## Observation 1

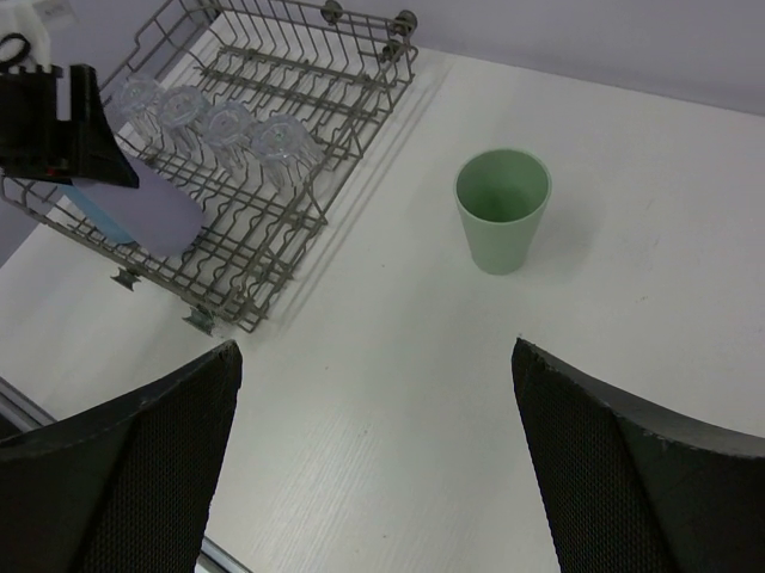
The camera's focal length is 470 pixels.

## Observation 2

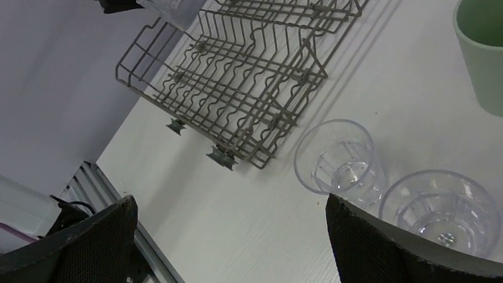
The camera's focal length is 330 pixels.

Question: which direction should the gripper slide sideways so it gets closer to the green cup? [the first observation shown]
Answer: Right.

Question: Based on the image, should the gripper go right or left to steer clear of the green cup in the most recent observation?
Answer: Left.

